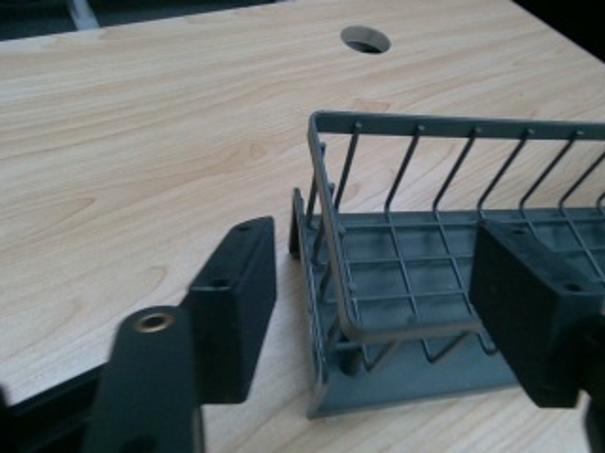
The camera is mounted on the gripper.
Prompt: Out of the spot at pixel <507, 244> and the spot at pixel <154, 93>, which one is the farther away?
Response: spot at pixel <154, 93>

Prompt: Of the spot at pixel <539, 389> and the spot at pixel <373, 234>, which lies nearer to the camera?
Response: spot at pixel <539, 389>

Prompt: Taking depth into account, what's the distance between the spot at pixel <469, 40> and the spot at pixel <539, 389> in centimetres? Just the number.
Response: 44.5

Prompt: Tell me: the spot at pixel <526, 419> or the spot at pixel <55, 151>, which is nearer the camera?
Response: spot at pixel <526, 419>

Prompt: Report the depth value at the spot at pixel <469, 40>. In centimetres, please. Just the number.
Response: 42.4

